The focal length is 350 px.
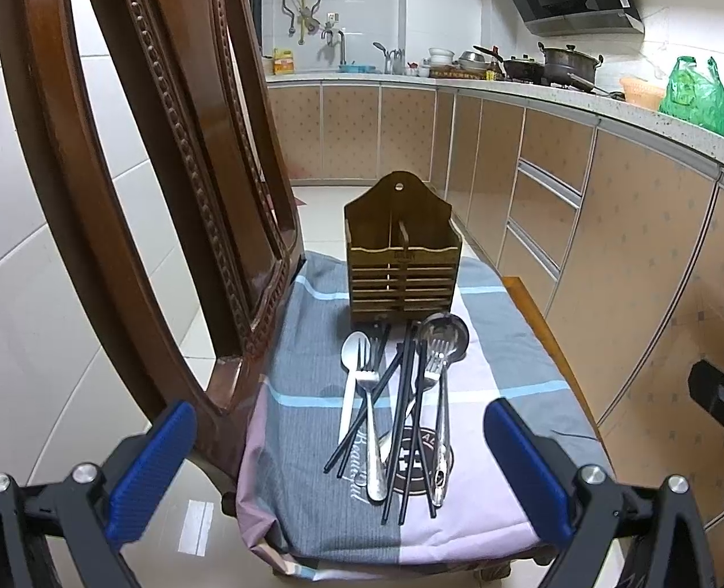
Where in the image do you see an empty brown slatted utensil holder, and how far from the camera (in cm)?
(402, 263), 42.3 cm

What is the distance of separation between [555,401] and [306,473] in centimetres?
28.7

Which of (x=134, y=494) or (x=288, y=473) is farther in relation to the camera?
(x=288, y=473)

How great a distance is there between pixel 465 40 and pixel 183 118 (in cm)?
251.0

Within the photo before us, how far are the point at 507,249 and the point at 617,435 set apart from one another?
822 mm

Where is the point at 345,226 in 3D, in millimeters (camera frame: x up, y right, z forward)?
(84, -20, 434)

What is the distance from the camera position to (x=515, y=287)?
1.904 ft

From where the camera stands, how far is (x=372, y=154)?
2238 mm

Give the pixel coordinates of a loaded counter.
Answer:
(683,125)

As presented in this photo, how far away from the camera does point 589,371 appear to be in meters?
0.763

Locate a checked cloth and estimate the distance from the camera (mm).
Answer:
[488,486], 278 mm

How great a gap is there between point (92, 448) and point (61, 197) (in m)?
0.661

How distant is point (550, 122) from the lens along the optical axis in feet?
2.857

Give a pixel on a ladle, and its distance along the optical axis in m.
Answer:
[446, 331], 0.425 m

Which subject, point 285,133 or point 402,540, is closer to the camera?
point 402,540

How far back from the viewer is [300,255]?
536mm

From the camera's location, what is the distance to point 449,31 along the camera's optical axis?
188.1 centimetres

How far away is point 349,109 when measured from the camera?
204.8 centimetres

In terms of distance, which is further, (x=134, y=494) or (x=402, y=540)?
(x=402, y=540)

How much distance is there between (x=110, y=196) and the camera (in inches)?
5.73

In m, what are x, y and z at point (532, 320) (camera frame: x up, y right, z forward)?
(-0.040, 0.265, 0.502)
